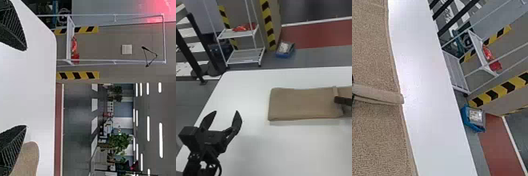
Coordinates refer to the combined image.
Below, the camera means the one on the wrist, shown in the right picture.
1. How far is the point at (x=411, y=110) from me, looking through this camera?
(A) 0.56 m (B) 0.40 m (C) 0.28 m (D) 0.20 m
(C)
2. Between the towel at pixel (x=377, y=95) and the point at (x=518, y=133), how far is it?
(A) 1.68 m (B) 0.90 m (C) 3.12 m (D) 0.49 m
(C)
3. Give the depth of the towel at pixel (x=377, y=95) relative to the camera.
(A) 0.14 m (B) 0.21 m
(B)
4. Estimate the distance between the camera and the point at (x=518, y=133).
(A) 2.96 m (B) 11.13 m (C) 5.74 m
(A)
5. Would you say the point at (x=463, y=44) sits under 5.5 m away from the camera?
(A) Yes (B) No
(A)
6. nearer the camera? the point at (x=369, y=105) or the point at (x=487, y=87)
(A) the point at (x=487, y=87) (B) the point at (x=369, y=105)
(B)
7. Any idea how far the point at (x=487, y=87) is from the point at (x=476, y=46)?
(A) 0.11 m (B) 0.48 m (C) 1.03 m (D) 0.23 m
(B)
